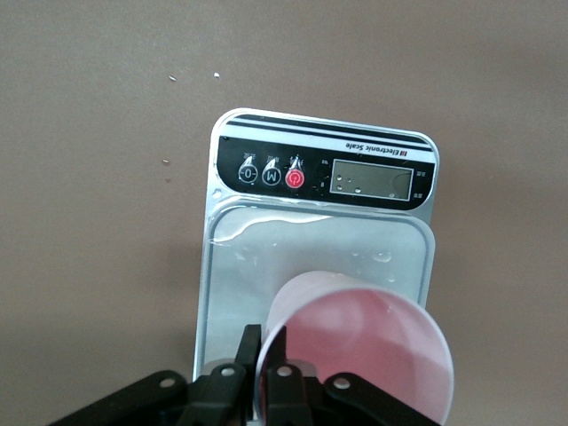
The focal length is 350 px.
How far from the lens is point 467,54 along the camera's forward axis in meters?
0.235

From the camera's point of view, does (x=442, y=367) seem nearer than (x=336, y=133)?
Yes

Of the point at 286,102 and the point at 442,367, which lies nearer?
the point at 442,367

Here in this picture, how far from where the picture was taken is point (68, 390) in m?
0.243

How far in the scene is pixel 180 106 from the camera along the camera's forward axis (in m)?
0.221

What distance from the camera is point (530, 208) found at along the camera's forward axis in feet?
0.846

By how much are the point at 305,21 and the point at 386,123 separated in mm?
85

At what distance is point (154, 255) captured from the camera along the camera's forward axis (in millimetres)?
235

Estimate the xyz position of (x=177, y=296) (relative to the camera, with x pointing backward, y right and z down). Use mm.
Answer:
(-241, -76, 56)

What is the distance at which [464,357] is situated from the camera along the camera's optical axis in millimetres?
272

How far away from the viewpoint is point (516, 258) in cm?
26.3

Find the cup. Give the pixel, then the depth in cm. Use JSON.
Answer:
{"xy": [373, 346], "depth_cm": 19.6}

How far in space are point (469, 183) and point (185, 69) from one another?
0.697 feet

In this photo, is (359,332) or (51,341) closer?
(359,332)

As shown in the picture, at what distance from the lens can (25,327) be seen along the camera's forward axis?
23.3cm

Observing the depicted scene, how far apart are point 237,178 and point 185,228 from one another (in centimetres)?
5.4

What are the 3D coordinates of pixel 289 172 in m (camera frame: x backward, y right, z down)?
(-0.212, 0.002, -0.027)

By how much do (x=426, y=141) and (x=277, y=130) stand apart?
3.78 inches
